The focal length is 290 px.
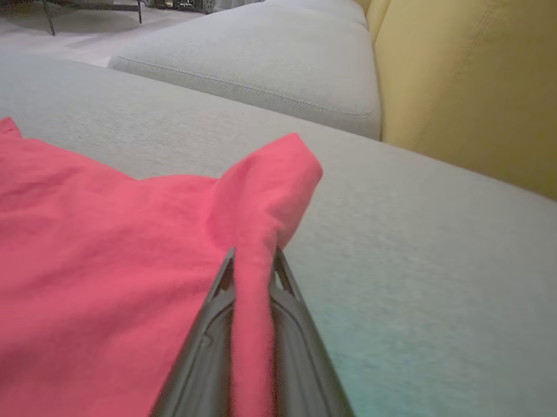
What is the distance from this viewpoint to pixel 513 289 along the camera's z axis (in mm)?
193

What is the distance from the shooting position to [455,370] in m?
0.14

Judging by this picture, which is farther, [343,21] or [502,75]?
[343,21]

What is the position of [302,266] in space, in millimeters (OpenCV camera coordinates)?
(14, 33, 165)

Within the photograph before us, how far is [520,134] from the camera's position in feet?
1.39

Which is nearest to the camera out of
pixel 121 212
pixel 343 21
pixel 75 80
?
pixel 121 212

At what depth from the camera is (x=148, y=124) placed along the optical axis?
25.2 centimetres

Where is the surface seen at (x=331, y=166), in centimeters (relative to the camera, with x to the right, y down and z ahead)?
(4.6, -3.6, 26.0)

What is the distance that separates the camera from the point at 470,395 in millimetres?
132

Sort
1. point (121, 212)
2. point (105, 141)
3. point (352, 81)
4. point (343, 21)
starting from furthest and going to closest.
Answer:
1. point (343, 21)
2. point (352, 81)
3. point (105, 141)
4. point (121, 212)

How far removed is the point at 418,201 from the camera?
0.808 ft

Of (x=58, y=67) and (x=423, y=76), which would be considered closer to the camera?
(x=58, y=67)

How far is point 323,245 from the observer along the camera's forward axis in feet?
0.59

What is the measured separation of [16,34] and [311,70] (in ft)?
6.57

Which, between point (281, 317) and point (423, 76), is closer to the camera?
point (281, 317)

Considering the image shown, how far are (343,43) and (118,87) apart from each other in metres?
0.71

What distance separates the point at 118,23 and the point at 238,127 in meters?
2.44

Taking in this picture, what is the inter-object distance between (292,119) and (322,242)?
20.8 centimetres

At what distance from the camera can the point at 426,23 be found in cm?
55.5

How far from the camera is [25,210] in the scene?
125 mm

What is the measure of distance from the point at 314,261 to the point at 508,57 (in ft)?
1.32

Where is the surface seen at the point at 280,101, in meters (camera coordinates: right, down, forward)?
(0.003, -0.187, 0.522)

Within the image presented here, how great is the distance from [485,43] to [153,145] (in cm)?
42.1
